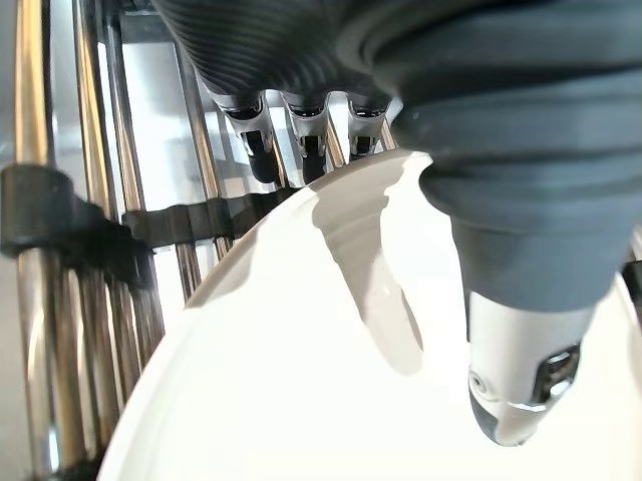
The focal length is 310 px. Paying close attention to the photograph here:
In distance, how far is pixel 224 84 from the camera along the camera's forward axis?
100mm

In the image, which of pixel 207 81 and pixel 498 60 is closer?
pixel 498 60

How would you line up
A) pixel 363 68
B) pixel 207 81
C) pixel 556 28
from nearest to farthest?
pixel 556 28
pixel 363 68
pixel 207 81

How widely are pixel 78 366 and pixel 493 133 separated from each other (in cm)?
14.1

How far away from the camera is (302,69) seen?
82mm

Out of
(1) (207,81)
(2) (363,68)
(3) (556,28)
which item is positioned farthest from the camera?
(1) (207,81)

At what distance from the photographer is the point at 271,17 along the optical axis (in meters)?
0.064

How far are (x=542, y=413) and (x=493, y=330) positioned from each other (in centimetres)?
3.2

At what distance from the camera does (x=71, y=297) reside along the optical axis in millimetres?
112

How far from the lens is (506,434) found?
91 mm

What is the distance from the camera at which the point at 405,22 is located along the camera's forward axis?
0.048 metres

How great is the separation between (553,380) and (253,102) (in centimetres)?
13.6

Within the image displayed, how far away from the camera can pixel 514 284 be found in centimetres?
6.3

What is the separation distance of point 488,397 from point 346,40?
0.094 m

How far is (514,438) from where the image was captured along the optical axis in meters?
0.092

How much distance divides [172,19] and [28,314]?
10.1 centimetres

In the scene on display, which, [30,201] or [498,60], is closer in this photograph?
[498,60]

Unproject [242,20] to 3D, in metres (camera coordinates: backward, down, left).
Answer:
(-0.068, -0.051, 0.019)

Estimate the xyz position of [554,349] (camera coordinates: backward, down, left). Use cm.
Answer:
(-6.9, 2.0, -5.0)

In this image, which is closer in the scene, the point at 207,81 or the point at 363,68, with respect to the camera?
the point at 363,68

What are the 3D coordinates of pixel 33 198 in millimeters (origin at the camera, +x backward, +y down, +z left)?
(-106, -20, 100)

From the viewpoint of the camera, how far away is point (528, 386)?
0.253ft

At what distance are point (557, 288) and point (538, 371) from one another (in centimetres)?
2.5
